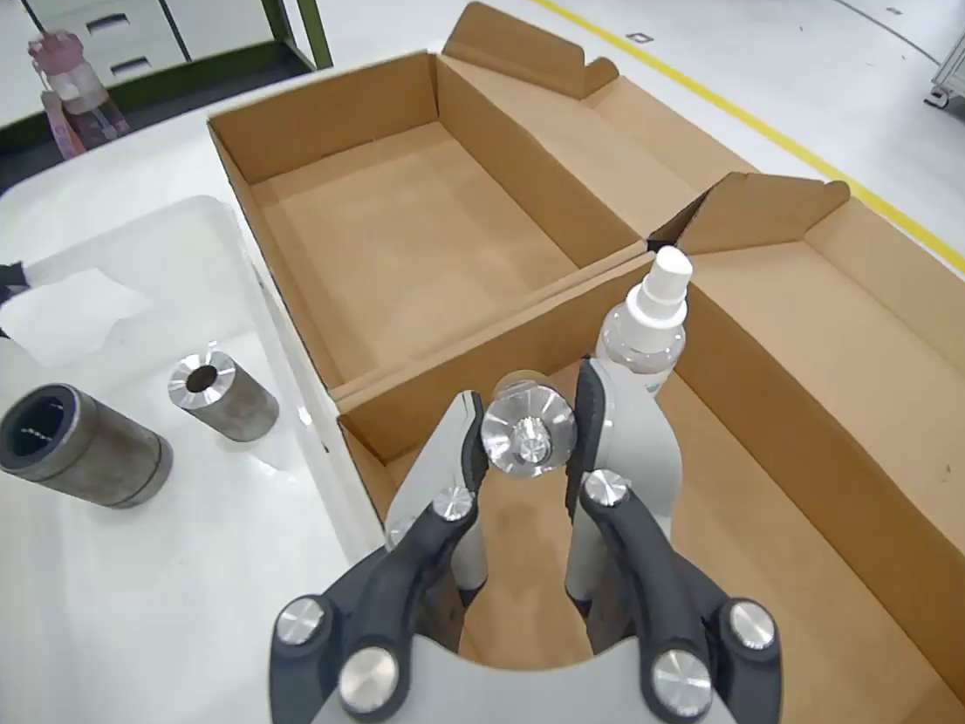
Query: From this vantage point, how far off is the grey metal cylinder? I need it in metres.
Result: 0.232 metres
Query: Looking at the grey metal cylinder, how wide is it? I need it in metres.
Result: 0.038 metres
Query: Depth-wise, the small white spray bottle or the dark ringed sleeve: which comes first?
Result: the small white spray bottle
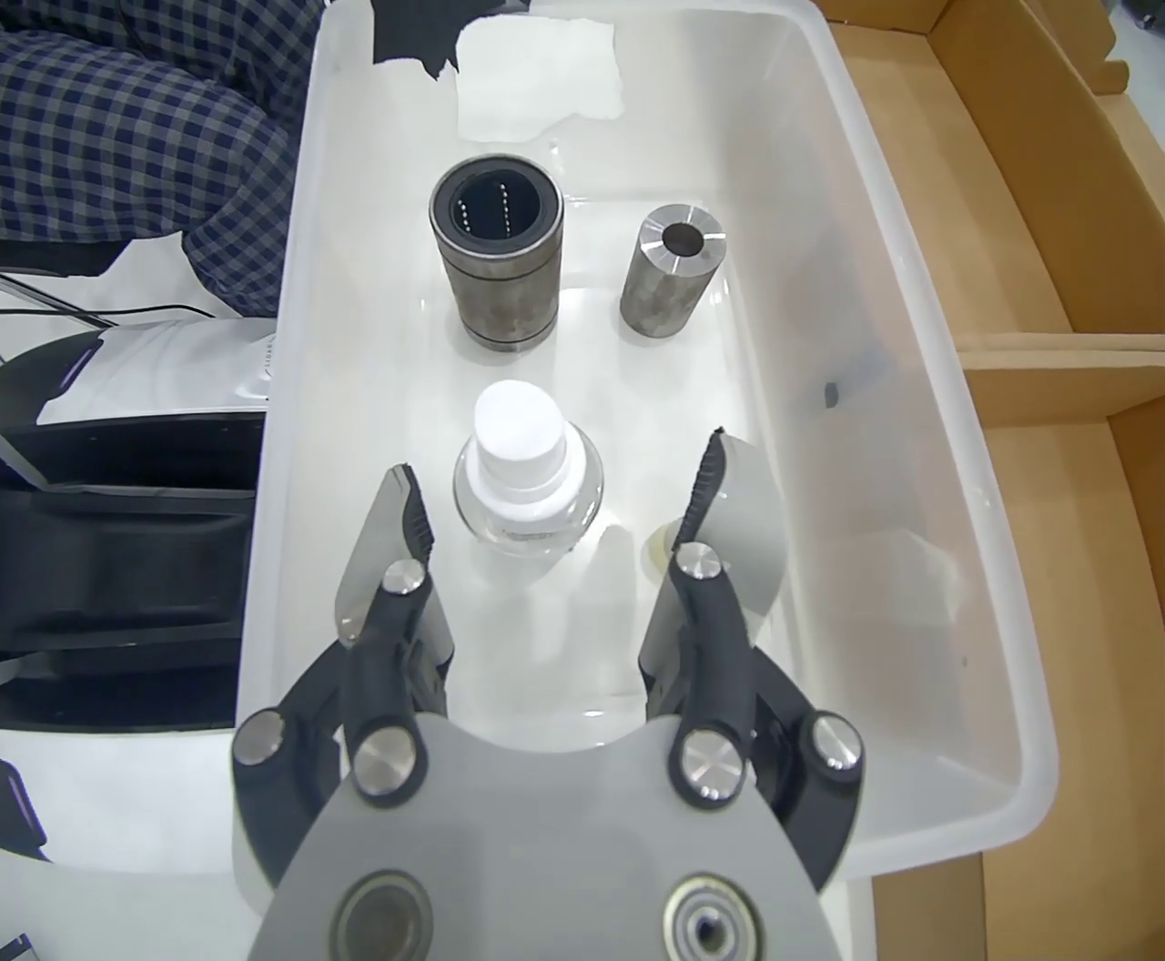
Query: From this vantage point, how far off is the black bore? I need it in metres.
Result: 0.160 metres
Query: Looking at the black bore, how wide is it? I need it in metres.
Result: 0.047 metres
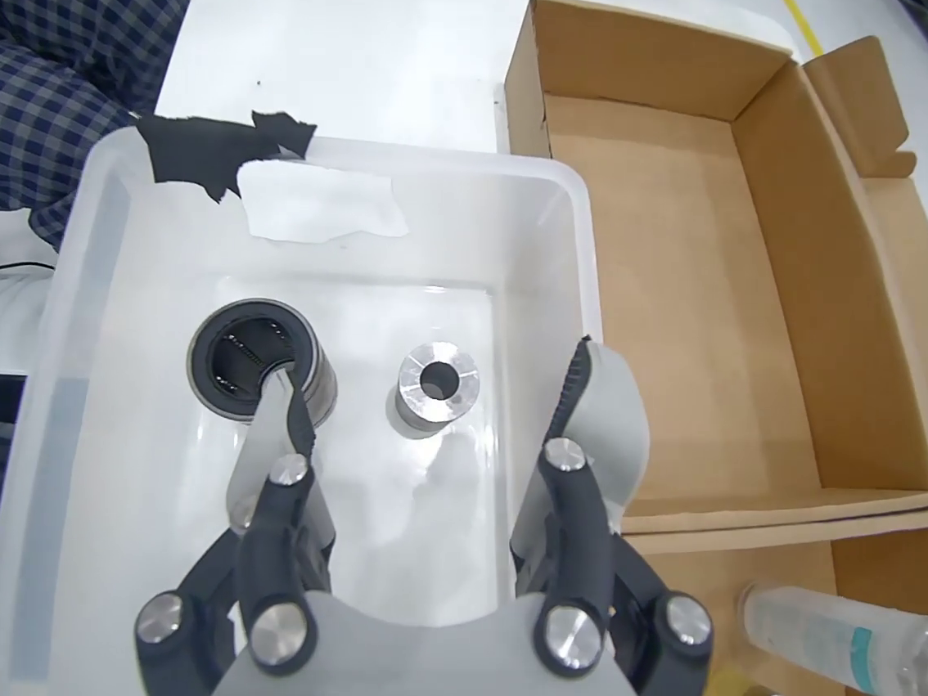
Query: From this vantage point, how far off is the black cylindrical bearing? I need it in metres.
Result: 0.164 metres
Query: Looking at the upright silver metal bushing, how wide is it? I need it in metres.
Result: 0.037 metres
